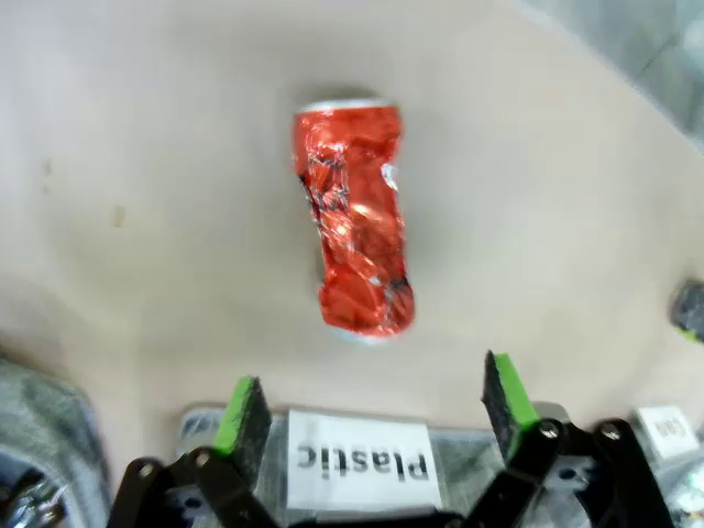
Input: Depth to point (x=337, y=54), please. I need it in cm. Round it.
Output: That's 19 cm.
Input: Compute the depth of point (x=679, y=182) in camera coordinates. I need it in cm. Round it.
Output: Depth: 26 cm.
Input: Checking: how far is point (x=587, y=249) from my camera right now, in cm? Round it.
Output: The camera is 27 cm from point (x=587, y=249).
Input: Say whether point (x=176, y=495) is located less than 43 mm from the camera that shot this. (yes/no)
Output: No
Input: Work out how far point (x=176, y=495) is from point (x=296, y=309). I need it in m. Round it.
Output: Somewhere around 0.16 m.
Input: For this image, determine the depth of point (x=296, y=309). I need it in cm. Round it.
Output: 24 cm, roughly.
